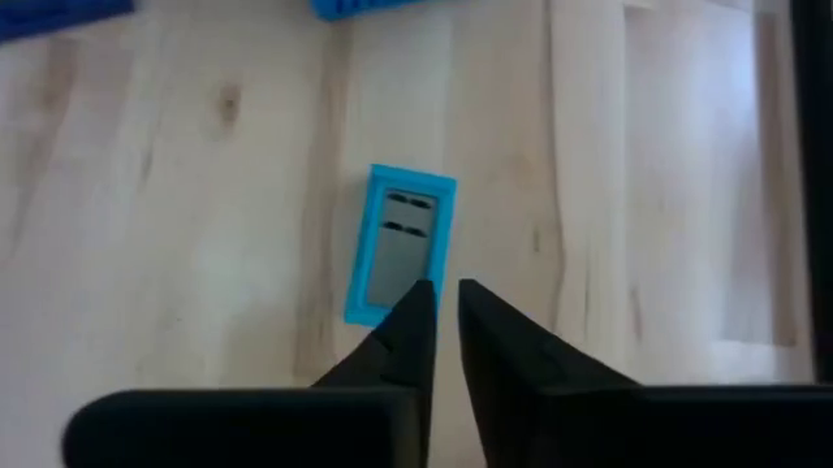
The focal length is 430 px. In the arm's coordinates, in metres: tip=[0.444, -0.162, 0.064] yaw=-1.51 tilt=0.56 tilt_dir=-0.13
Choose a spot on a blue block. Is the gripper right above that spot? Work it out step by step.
Blue block: at (402, 241)
Going straight down, the gripper lands at: (422, 308)
Error right in the picture ≈ -0.009 m
Error up in the picture ≈ 0.027 m
Picture right, in the arm's axes = (cos(yaw), sin(yaw)) = (cos(-1.51), sin(-1.51)) = (0.061, -0.998)
Picture up, in the arm's axes = (-sin(yaw), cos(yaw)) = (0.998, 0.061)
Move = error right × picture right + error up × picture up = -0.009 × (0.061, -0.998) + 0.027 × (0.998, 0.061) = (0.026, 0.011) m
Target = tip + move = (0.444, -0.162) + (0.026, 0.011) = (0.470, -0.151) m
Distance to move = √(0.026² + 0.011²) = 0.028 m
Lined up (within 0.02 m)? 0.028 ≥ 0.02, so no
